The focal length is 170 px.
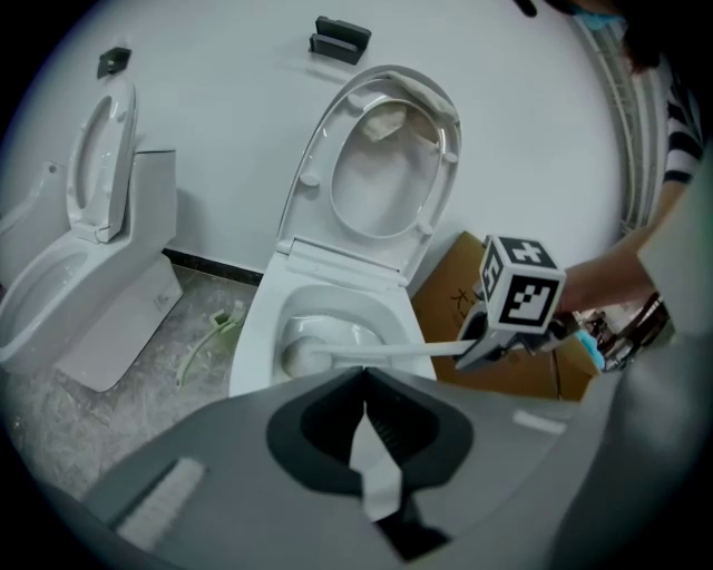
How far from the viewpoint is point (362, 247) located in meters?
0.42

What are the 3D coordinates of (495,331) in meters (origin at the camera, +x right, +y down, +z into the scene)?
(0.160, 0.056, 0.165)

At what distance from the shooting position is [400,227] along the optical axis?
0.41 m

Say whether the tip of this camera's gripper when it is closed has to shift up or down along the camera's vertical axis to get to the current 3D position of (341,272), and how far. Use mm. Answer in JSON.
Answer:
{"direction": "up", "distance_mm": 83}

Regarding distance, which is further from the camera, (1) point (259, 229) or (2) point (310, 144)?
(1) point (259, 229)

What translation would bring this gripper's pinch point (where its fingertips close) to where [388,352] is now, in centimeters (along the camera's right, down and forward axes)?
(3.9, 6.0, 15.7)

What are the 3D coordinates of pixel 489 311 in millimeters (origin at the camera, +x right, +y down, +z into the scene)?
(133, 27, 147)

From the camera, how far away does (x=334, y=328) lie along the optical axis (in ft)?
1.54

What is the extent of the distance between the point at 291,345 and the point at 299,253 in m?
0.22

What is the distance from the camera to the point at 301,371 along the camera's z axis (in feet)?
1.07

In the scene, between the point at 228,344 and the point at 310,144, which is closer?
the point at 310,144

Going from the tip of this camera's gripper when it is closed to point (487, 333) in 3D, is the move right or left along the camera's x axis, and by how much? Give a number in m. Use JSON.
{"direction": "right", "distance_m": 0.152}

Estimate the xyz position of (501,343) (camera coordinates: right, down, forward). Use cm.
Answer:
(16.7, 7.0, 15.8)

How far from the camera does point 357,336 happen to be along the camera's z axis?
47.8cm

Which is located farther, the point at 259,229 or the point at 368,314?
the point at 259,229

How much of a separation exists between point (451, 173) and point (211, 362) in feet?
3.11

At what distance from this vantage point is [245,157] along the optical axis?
1.457 feet

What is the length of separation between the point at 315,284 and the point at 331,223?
146mm

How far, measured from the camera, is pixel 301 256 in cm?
37.6

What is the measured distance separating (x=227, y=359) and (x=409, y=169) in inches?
33.22

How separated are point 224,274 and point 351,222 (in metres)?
0.73

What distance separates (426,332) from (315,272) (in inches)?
26.17

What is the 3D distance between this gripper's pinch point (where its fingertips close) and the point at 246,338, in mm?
199

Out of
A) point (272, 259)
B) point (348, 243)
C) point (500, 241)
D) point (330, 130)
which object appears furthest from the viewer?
point (348, 243)

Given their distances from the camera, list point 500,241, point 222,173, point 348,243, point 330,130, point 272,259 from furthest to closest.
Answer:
point 222,173
point 348,243
point 272,259
point 330,130
point 500,241

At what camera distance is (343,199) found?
0.40m

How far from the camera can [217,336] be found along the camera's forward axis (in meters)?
0.47
